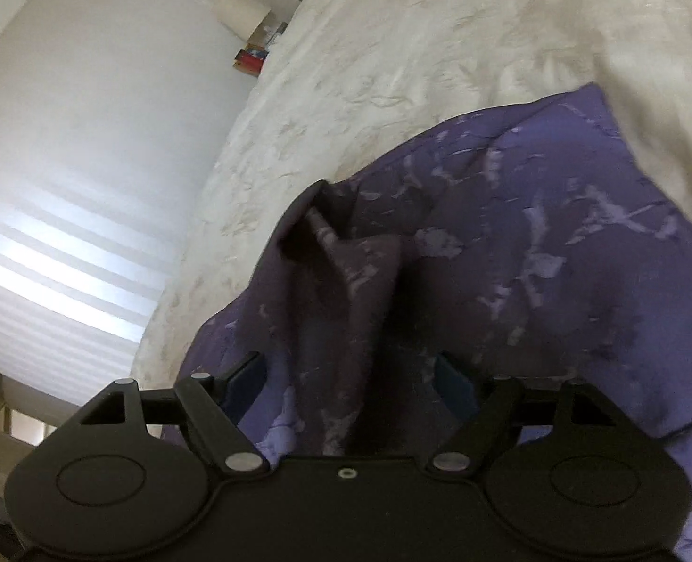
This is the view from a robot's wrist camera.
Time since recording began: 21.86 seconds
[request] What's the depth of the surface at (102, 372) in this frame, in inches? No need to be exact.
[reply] 51
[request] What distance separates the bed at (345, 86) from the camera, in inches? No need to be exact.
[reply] 14
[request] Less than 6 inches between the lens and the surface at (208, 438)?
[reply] Yes
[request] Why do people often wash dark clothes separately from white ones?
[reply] Dye from dark clothes can run in the wash and stain the white ones.
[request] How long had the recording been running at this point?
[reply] The recording had been running for 21.86 seconds.
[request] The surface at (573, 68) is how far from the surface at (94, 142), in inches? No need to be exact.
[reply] 61
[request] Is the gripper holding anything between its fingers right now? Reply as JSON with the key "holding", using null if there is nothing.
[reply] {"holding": null}
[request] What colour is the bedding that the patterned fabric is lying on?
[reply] Cream or off-white
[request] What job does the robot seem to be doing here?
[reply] Handling or folding a piece of fabric
